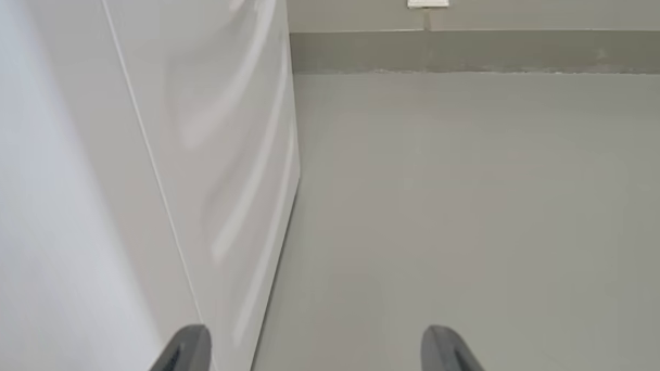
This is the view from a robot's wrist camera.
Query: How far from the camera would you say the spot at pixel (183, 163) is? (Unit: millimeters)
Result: ~303 millimeters
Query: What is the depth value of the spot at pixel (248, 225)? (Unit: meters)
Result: ~0.440 meters
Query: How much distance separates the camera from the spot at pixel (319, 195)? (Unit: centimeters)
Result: ~67.4 centimeters
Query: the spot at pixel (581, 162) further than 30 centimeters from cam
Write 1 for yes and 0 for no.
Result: 1
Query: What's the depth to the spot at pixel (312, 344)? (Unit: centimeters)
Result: ~49.2 centimeters
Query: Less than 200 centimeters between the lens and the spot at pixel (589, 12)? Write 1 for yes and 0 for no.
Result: 1
